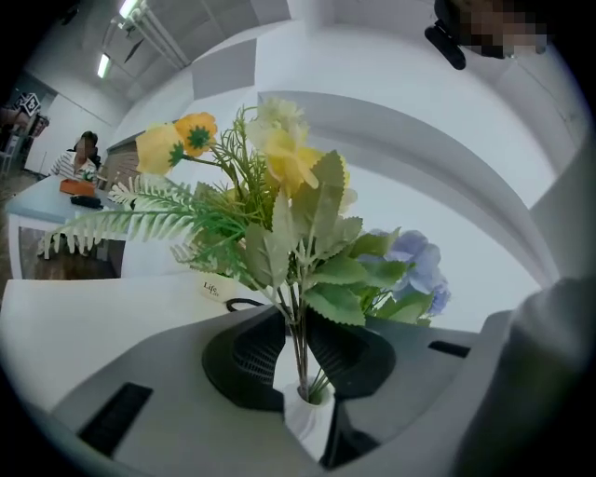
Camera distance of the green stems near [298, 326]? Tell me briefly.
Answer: Close to 9.4 cm.
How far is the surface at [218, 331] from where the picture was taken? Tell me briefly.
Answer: About 5.9 cm.
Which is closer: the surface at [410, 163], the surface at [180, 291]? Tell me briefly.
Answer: Closer: the surface at [180, 291]
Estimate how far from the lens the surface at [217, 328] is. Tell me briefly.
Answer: Estimated at 6.2 cm.
